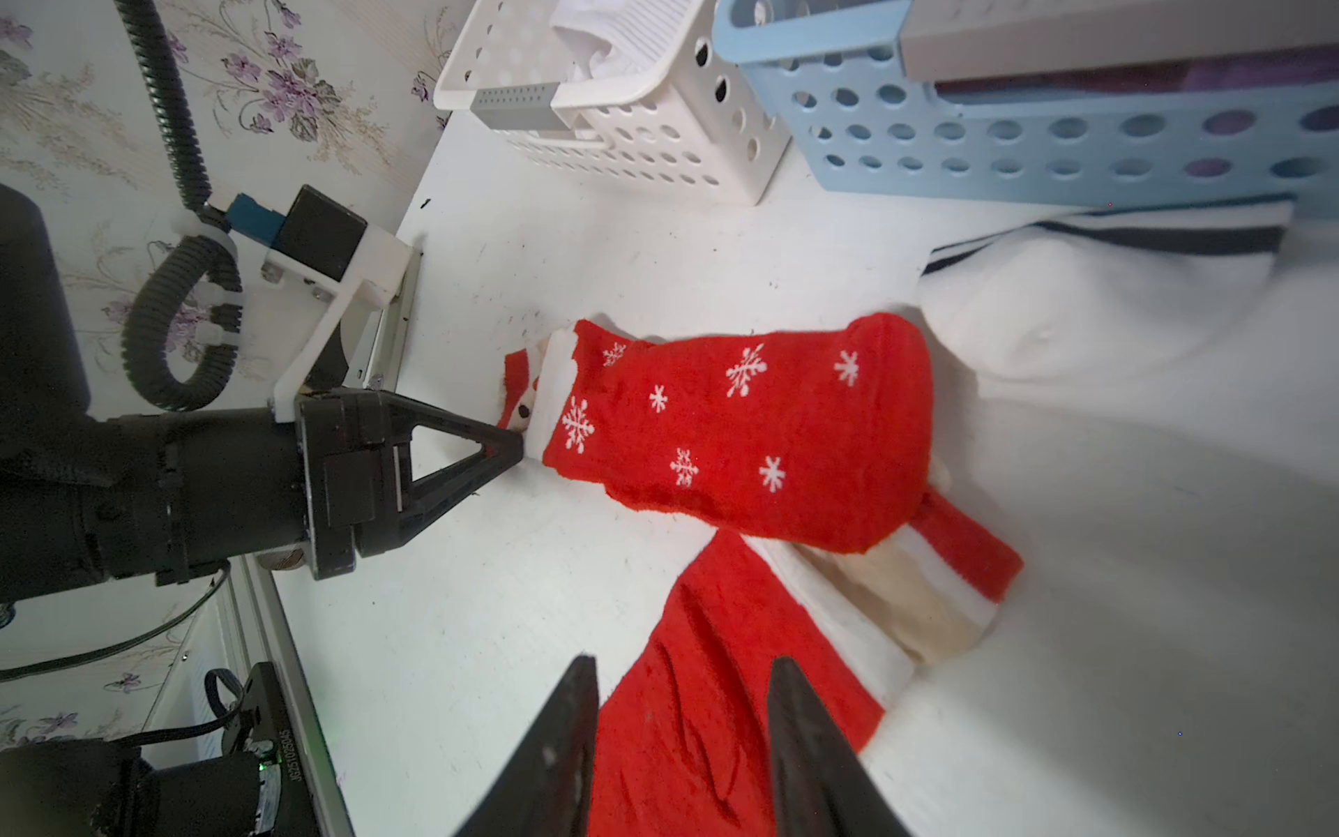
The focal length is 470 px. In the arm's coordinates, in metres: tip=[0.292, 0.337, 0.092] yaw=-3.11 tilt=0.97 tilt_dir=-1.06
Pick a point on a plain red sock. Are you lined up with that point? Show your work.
Plain red sock: pixel (696, 695)
Where the gripper would land, going straight down: (806, 654)
Offset right in the image ~ -0.044 m
Offset up in the image ~ -0.016 m
Image right, in the arm's axes = (cos(yaw), sin(yaw)) = (cos(-3.11), sin(-3.11)) = (-1.000, -0.032)
Image up, in the arm's axes = (-sin(yaw), cos(yaw)) = (0.032, -1.000)
Move = offset right * image right + offset up * image up = -0.044 * (-1.000, -0.032) + (-0.016) * (0.032, -1.000) = (0.043, 0.017) m
Goal = tip + move = (0.292, 0.337) + (0.043, 0.017) = (0.335, 0.354) m
Distance to move = sqrt(0.043**2 + 0.017**2) = 0.046 m
Lined up (within 0.02 m)? 0.046 >= 0.02, so no
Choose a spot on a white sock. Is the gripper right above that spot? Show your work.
White sock: pixel (1086, 305)
Where the gripper would land, going straight down: (806, 654)
Offset right in the image ~ 0.089 m
Offset up in the image ~ 0.081 m
Image right, in the arm's axes = (cos(yaw), sin(yaw)) = (cos(-3.11), sin(-3.11)) = (-1.000, -0.032)
Image up, in the arm's axes = (-sin(yaw), cos(yaw)) = (0.032, -1.000)
Move = offset right * image right + offset up * image up = 0.089 * (-1.000, -0.032) + 0.081 * (0.032, -1.000) = (-0.086, -0.084) m
Goal = tip + move = (0.292, 0.337) + (-0.086, -0.084) = (0.206, 0.253) m
Distance to move = sqrt((-0.086)**2 + (-0.084)**2) = 0.120 m
Lined up (within 0.02 m)? 0.120 >= 0.02, so no
